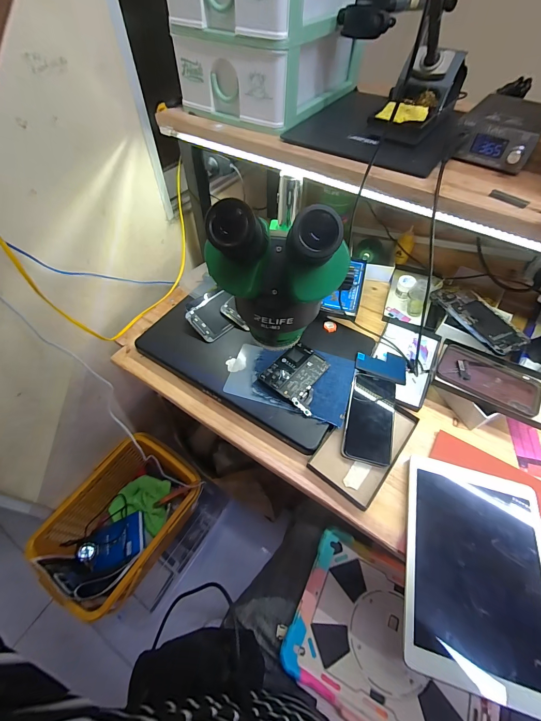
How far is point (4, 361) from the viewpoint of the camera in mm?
486

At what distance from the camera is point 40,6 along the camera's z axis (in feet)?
1.13

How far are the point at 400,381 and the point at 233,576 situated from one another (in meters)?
0.70

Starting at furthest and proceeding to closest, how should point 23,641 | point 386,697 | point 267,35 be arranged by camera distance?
point 23,641 > point 386,697 > point 267,35

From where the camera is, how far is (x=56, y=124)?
1.354 ft

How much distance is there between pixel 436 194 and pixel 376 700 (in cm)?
60.4

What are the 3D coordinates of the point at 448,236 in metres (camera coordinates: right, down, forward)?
(0.374, -0.262, 0.650)

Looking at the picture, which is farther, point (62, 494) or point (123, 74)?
point (62, 494)

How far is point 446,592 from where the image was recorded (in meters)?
0.36

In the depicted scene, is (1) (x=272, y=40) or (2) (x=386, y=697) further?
(2) (x=386, y=697)

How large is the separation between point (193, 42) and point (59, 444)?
2.387 feet

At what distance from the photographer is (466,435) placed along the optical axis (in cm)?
49.0

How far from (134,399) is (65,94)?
610 millimetres

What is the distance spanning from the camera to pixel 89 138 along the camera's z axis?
45.4cm

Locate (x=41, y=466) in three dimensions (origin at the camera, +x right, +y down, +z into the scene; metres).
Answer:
(-0.470, 0.217, 0.633)

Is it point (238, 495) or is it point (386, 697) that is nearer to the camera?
point (386, 697)

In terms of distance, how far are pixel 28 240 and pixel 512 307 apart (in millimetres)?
901

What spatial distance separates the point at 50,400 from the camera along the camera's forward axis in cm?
59.2

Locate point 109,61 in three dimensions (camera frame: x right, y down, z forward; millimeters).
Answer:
(-221, -412, 426)

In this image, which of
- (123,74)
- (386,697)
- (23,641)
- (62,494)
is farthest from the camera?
(23,641)

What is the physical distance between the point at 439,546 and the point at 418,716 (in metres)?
0.20

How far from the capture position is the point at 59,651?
2.739 feet

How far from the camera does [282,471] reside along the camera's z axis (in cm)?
45.3
